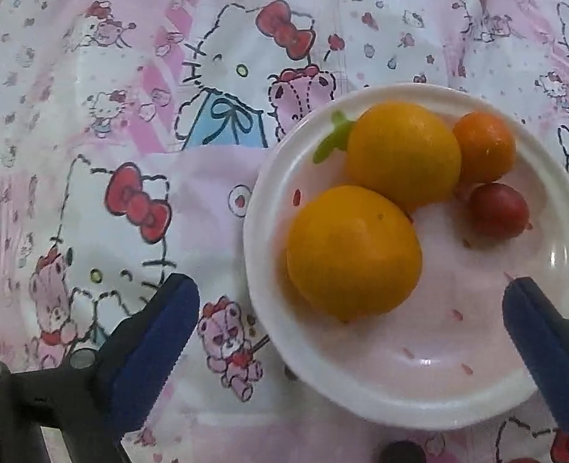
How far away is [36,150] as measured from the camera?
221 mm

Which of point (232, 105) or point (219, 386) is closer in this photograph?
point (219, 386)

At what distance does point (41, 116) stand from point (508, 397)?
1.110 feet

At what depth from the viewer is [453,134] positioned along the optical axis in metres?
0.179

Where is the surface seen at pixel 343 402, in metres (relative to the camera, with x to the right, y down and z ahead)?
(0.023, 0.077, 0.155)

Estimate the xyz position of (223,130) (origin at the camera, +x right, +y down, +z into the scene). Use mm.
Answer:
(-37, -58, 214)

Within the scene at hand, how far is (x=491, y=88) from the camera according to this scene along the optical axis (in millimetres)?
224

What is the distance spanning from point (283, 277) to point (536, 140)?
176 millimetres

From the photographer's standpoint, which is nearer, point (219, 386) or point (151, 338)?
point (151, 338)

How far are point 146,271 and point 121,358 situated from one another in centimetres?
11.5

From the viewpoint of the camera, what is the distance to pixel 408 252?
6.36 inches

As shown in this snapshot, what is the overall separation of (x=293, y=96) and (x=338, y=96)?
0.094 ft

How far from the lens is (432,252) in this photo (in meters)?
0.203

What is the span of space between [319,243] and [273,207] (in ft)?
0.147

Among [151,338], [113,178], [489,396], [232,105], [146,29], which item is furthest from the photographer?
[146,29]

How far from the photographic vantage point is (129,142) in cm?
20.7

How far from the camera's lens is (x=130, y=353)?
80 mm

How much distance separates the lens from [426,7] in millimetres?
233

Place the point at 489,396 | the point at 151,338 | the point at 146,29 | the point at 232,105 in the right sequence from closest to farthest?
the point at 151,338 → the point at 489,396 → the point at 232,105 → the point at 146,29

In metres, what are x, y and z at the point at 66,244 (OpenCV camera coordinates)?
(-0.124, 0.012, 0.188)

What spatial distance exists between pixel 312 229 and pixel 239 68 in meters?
0.131

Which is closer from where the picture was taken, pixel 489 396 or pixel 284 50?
pixel 489 396

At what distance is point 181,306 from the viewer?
0.108 meters
